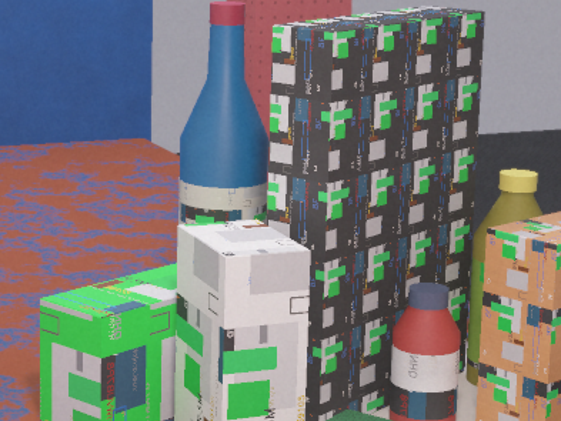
Relative to the camera, the box at (374,181) sits at a depth of 120.7cm.
The real-world distance between the box at (374,181) and the surface at (390,404) is approximately 17.0cm.
The distance from the camera to the surface at (283,370) is 112.9cm.
The depth of the surface at (221,271) is 110.0cm.
